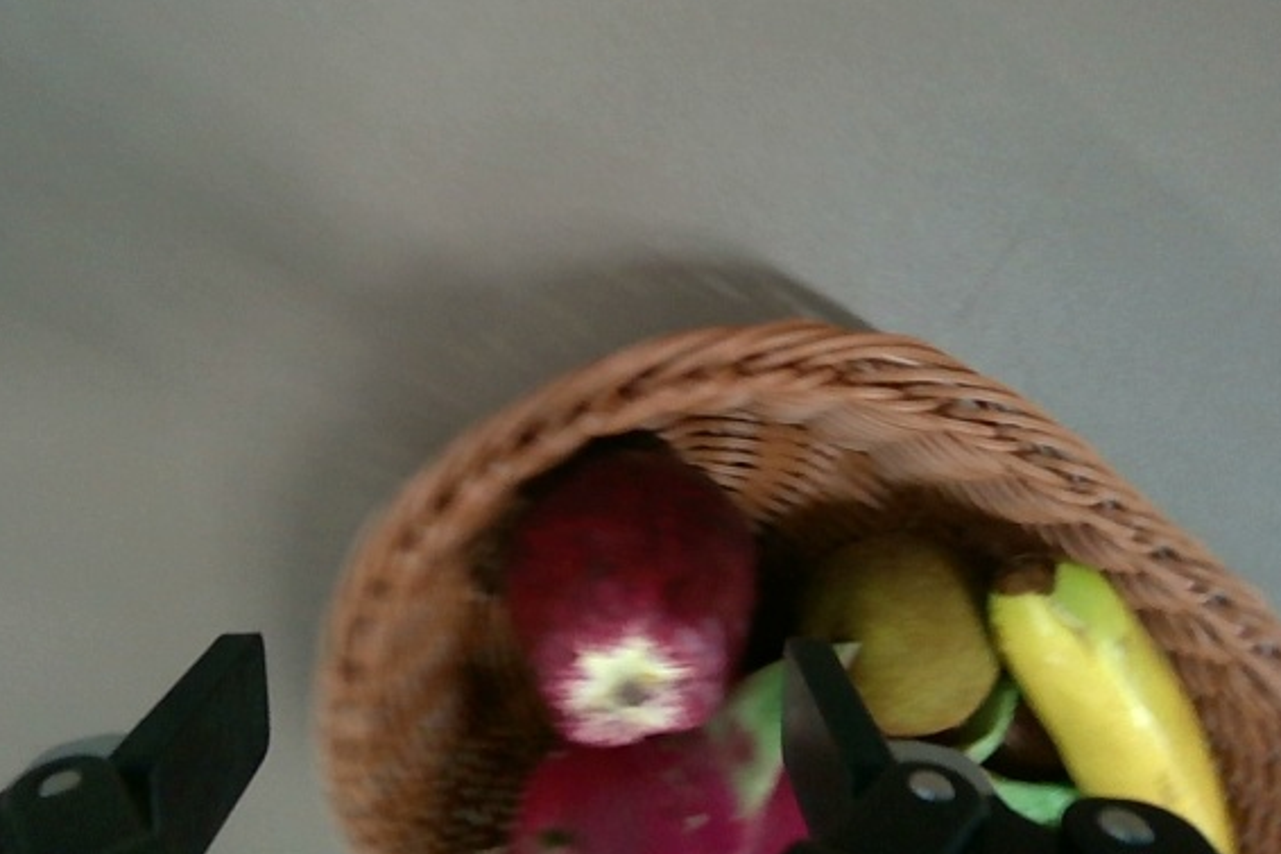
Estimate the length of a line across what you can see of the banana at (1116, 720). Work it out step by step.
Real size ~ 4.1 cm
Edge pixels: (1059, 753), (1181, 683)
Size in the image = sqrt((1181 - 1059)**2 + (753 - 683)**2) = 141 px
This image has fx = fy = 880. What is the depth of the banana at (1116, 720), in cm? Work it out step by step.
Depth = focal length * real size / size in the image = 880 * 4.1 / 141 = 25.6 cm
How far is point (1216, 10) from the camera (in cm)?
26.3
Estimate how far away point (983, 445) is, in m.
0.228
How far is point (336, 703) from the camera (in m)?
0.237
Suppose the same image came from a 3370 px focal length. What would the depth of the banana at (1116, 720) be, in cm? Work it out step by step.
Depth = focal length * real size / size in the image = 3370 * 4.1 / 141 = 98.0 cm
